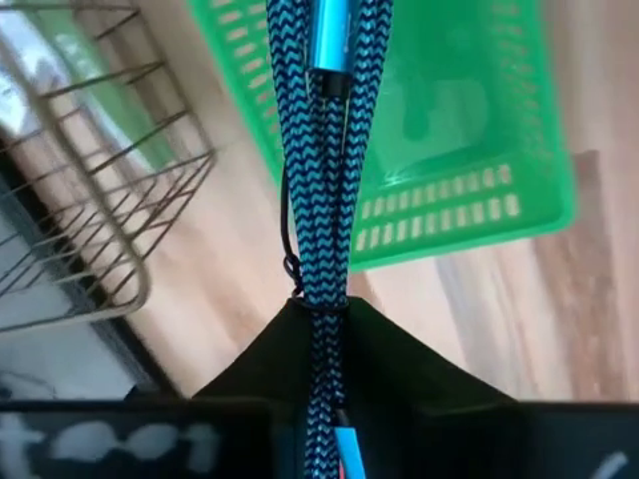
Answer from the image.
Between pixel <79, 115> and pixel <129, 115>, the nearer to the camera turns out to be pixel <129, 115>.
Seen from the camera, pixel <338, 67> lies at a depth of 9 centimeters.
Pixel <60, 41> appears at a camera distance of 17 centimeters.
Seen from the camera, pixel <155, 185> lies further off than pixel <209, 56> by about 5 centimeters.
The camera sees pixel <506, 117> at a depth of 21 centimeters.
Pixel <155, 185> and pixel <79, 115> sit about 7 centimeters from each other.
